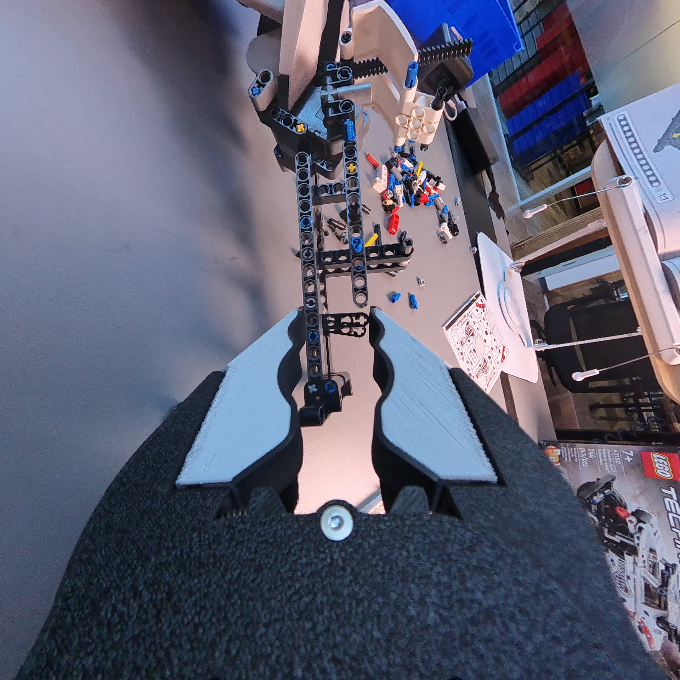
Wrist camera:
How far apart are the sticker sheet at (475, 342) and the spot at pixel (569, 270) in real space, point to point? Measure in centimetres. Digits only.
374.6
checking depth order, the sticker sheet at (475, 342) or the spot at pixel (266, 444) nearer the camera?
spot at pixel (266, 444)
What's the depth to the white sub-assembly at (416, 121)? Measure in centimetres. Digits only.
15.6
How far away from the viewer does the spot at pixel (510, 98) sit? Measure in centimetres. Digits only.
391.2
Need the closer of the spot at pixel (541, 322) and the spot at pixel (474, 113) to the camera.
spot at pixel (474, 113)
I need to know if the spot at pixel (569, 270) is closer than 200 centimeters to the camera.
No.
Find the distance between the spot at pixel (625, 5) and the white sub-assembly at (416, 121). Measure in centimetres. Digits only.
524.6
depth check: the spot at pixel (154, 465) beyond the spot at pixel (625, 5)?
No.
